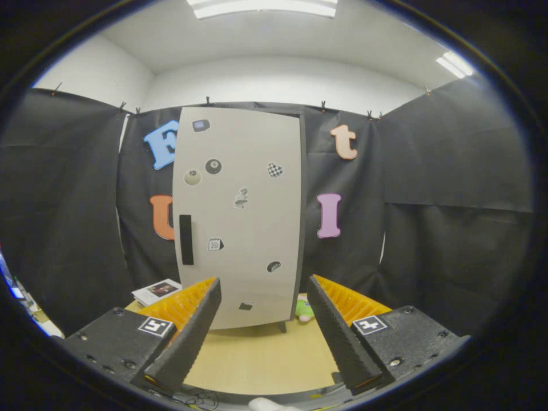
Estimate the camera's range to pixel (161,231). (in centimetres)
93.5

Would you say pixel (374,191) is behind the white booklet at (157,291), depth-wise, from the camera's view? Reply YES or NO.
YES.

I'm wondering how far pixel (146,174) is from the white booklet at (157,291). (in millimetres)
803

